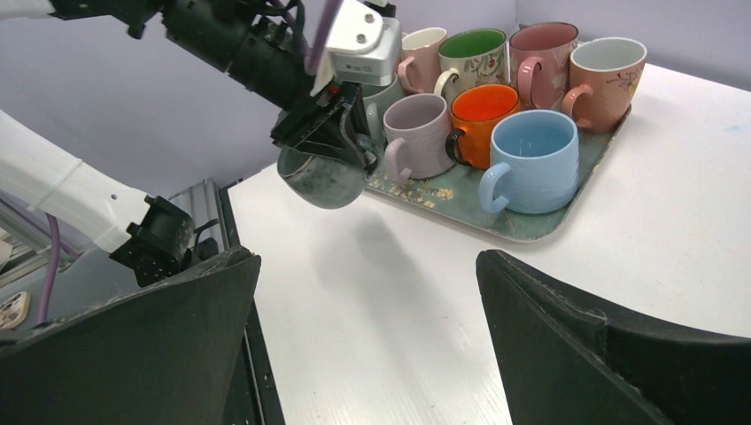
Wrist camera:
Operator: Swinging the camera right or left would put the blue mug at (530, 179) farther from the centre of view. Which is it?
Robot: Left.
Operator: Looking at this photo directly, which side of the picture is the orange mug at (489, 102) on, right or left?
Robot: Right.
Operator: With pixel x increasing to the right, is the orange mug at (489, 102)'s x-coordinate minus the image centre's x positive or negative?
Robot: Positive.
